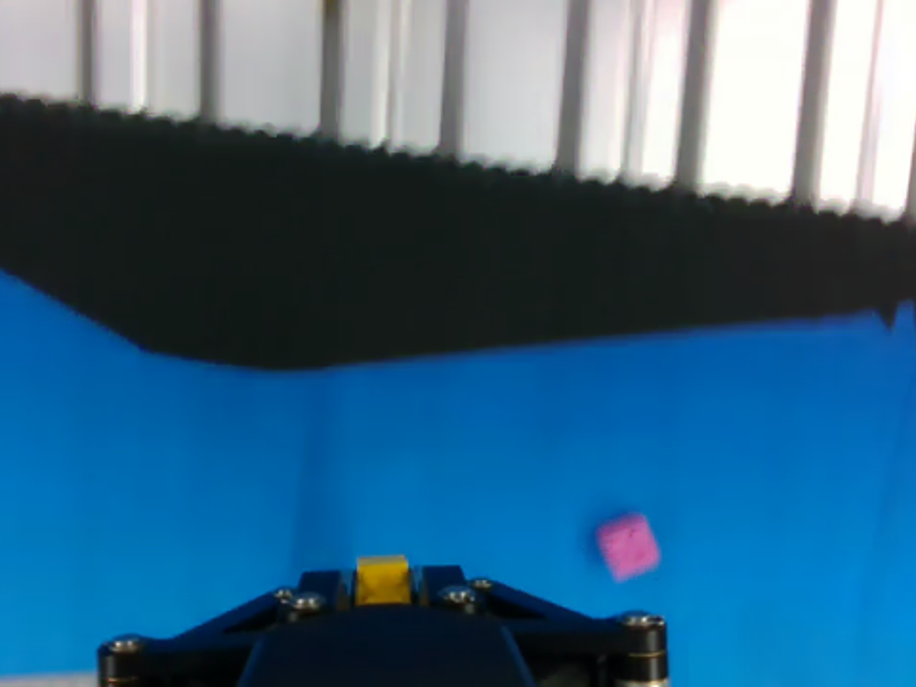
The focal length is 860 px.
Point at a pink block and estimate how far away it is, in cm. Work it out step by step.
Pixel: (626, 541)
Endpoints: (618, 520), (639, 574)
Size in the image = sqrt((639 - 618)^2 + (574 - 520)^2) = 58 px
True size: about 2.1 cm
Distance from the camera = focal length * true size / size in the image = 860 * 2.1 / 58 = 31.1 cm
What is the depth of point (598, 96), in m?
0.295
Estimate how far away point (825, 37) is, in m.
0.295
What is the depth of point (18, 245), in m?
0.296
